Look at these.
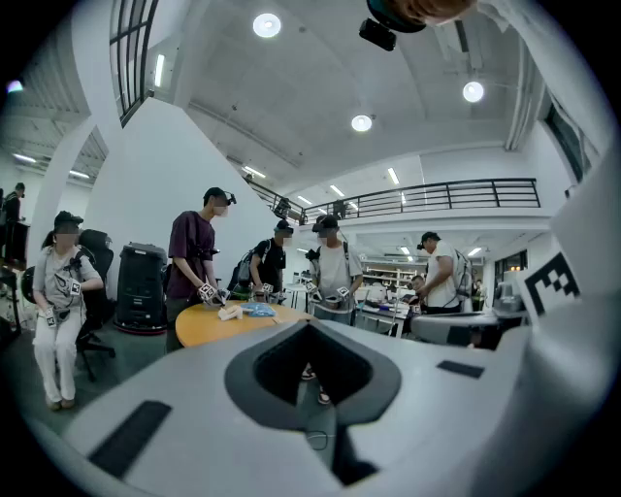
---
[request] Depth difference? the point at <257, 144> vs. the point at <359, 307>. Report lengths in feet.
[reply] roughly 10.3 feet
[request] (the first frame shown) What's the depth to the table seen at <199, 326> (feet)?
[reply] roughly 2.0 feet
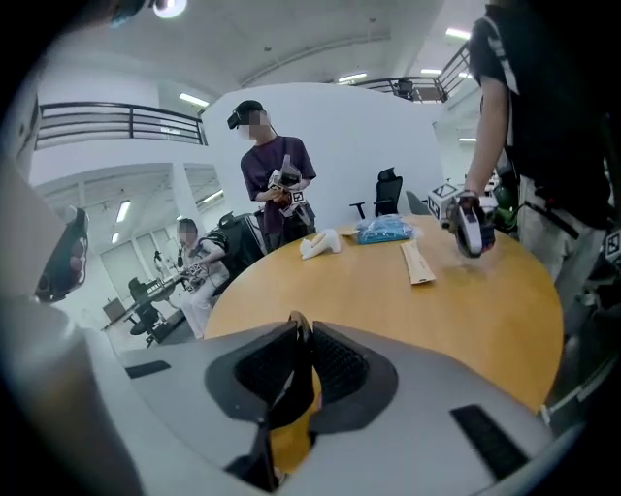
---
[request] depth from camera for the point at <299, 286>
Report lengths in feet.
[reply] roughly 1.3 feet
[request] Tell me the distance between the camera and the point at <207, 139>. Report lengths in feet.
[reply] roughly 7.1 feet
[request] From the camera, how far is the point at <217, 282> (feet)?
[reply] roughly 4.1 feet
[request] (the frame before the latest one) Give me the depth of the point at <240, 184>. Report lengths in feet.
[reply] roughly 8.4 feet
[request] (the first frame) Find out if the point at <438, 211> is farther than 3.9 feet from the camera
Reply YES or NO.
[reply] YES
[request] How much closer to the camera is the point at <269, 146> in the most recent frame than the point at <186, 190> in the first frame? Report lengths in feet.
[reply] 3.3 feet
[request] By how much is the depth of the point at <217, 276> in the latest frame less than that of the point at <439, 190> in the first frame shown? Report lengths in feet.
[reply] 5.7 feet
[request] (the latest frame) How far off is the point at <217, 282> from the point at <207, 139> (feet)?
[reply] roughly 9.4 feet
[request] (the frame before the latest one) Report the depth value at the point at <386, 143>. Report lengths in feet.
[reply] roughly 12.1 feet
